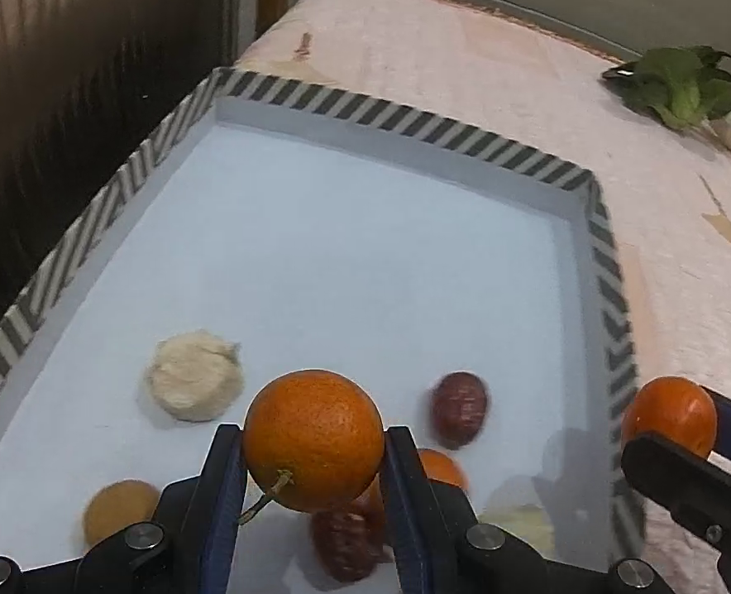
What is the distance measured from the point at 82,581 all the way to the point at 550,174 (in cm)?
28.2

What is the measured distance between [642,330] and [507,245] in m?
0.09

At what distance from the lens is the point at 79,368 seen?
16.9 centimetres

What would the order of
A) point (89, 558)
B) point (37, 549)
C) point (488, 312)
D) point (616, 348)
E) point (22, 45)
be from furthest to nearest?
point (22, 45) → point (488, 312) → point (616, 348) → point (37, 549) → point (89, 558)

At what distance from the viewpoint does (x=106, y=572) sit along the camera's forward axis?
63 millimetres

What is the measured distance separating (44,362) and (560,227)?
0.894 ft

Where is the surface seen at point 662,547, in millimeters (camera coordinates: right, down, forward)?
(130, 102, 170)

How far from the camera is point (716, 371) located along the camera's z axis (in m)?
0.24

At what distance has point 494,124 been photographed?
1.167 ft

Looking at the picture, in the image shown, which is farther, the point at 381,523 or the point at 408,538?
the point at 381,523

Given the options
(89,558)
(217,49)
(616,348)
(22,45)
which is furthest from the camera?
(217,49)

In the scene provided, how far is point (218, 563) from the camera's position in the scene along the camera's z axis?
0.254 feet

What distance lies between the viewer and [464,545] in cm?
7.7

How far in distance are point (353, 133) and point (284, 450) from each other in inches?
8.47

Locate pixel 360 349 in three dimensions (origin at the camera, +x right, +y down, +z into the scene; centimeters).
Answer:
(-0.2, 2.1, 20.3)

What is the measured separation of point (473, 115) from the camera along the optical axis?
357 millimetres

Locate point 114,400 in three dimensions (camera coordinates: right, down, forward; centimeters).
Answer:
(-9.0, 3.7, 16.5)

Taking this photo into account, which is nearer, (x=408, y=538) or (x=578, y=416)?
(x=408, y=538)

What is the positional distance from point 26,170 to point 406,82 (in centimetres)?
30.5

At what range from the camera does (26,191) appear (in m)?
0.33

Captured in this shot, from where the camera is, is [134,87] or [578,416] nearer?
[578,416]

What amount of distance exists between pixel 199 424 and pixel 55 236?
32.6 cm

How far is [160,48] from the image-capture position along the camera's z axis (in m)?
0.48
